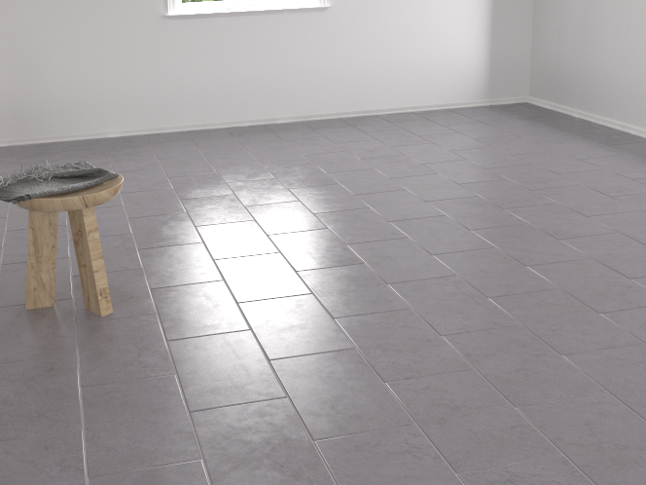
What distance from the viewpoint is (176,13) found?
243 inches

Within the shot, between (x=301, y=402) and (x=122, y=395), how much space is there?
1.80ft

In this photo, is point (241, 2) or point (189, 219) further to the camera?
point (241, 2)

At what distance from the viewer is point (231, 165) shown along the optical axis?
5.38 metres

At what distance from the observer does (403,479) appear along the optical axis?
221 centimetres

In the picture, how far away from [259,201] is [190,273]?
3.56 feet

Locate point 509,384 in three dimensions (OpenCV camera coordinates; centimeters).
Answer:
(56, 43, 268)

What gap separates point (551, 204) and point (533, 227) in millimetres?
410

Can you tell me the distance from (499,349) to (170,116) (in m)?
4.08

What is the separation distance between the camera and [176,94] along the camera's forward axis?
20.8 ft

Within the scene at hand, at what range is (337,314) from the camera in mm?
3184

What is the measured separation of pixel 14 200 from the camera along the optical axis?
2.99 m

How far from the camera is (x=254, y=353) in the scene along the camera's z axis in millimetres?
2885

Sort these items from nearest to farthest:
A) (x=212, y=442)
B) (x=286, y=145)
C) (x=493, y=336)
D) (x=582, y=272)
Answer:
(x=212, y=442) < (x=493, y=336) < (x=582, y=272) < (x=286, y=145)

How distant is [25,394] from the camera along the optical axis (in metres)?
2.62

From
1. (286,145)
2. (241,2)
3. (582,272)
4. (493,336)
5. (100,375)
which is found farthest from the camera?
(241,2)

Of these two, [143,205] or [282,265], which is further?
[143,205]

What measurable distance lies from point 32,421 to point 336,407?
0.89 m

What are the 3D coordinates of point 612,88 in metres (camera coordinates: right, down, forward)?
(2.01, -1.08, 6.15)

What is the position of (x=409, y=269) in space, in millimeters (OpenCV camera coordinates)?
(353, 110, 3610)

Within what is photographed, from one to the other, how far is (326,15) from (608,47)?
202 cm

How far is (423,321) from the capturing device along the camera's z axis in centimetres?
311

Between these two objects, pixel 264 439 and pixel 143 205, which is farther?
pixel 143 205
